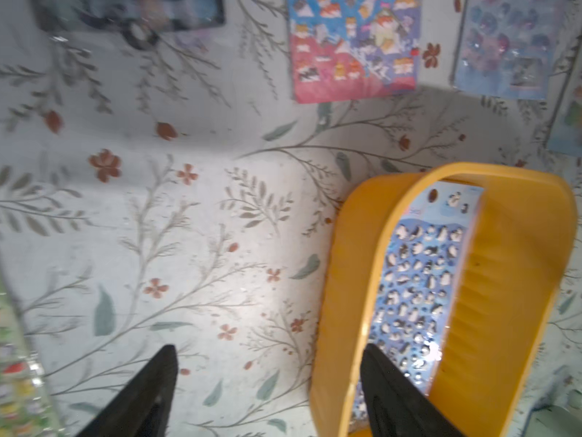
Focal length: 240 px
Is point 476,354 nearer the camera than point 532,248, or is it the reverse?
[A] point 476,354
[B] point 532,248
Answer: [B]
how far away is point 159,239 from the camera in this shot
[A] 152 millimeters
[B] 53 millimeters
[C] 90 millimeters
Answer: [A]
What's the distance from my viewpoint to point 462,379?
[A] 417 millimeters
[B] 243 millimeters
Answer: [B]
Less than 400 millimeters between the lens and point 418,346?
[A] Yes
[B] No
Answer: [A]
